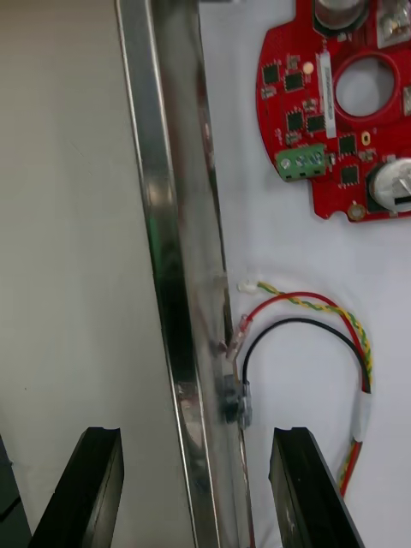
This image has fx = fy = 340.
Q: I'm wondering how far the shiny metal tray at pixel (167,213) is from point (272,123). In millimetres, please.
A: 54mm
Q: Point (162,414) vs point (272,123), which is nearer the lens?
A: Point (272,123)
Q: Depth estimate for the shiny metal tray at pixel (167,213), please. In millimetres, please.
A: 108mm
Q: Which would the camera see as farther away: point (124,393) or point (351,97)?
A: Point (124,393)
